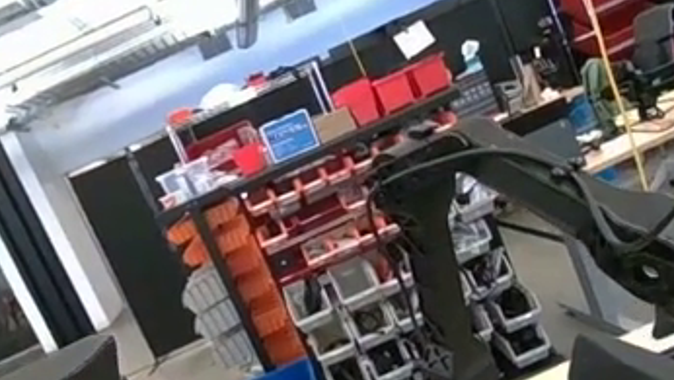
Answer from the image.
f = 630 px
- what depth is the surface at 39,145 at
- 4.83 m from the camera.
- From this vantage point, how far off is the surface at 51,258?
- 0.64 m, roughly.
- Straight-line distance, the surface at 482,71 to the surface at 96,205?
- Around 3.01 m.
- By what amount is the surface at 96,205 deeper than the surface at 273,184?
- Roughly 2.03 m farther from the camera.
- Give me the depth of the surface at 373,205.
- I'd estimate 0.71 m.
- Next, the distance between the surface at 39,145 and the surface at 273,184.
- Looks like 3.23 m.
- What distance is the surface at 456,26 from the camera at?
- The camera is 5.00 m from the surface at 456,26.
